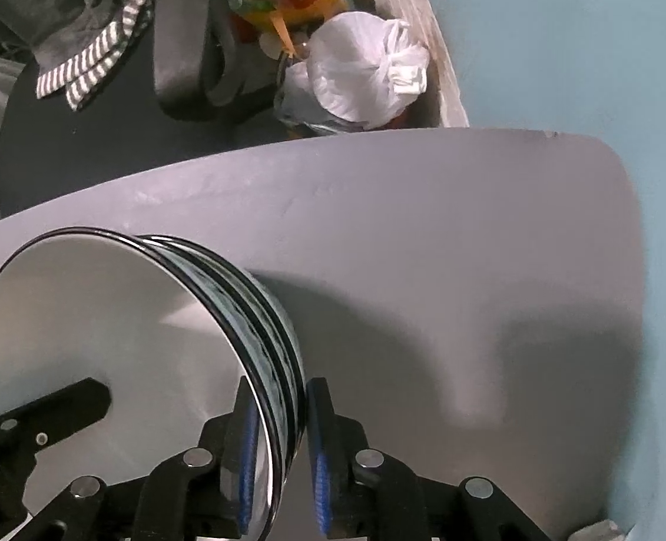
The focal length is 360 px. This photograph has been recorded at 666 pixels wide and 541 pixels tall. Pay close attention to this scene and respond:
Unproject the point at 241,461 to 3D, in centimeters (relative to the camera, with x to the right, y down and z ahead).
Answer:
(-1.9, 4.2, 6.9)

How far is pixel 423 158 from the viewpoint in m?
0.157

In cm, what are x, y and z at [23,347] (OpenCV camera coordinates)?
(-10.7, 2.5, 9.1)

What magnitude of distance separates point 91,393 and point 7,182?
584 millimetres

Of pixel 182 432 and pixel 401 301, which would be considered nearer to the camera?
pixel 182 432

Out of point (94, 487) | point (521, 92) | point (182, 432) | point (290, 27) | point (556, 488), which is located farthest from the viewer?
point (290, 27)

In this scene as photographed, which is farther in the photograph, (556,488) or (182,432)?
(556,488)

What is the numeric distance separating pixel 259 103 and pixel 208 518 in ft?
2.253

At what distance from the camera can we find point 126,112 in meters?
0.398

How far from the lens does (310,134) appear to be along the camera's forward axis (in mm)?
615

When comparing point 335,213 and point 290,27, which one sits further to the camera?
point 290,27

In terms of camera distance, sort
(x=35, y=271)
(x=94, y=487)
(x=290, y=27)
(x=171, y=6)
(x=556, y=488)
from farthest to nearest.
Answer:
(x=290, y=27), (x=171, y=6), (x=556, y=488), (x=35, y=271), (x=94, y=487)

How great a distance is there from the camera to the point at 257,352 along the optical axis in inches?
3.56

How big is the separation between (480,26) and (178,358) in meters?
0.396

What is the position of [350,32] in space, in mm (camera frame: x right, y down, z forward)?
(39, -351, 455)

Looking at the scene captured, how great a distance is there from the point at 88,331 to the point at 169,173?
9.4cm

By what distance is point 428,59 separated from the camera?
442mm

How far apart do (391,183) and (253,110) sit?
564 mm

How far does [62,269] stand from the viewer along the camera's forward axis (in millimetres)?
89

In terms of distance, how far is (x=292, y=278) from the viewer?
165 millimetres

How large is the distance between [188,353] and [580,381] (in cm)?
19.2

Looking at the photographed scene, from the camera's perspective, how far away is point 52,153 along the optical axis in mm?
412

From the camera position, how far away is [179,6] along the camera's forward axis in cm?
21.9
